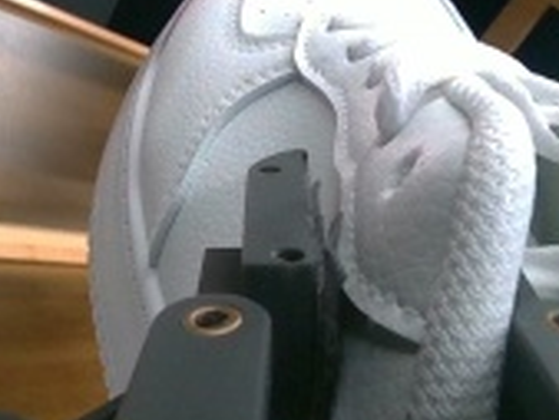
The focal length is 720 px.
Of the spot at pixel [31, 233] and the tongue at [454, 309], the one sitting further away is the spot at pixel [31, 233].
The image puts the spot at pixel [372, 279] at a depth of 9 centimetres.
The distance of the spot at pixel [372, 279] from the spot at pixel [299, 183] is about 2 centimetres.
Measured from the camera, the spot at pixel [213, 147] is 15 centimetres away.
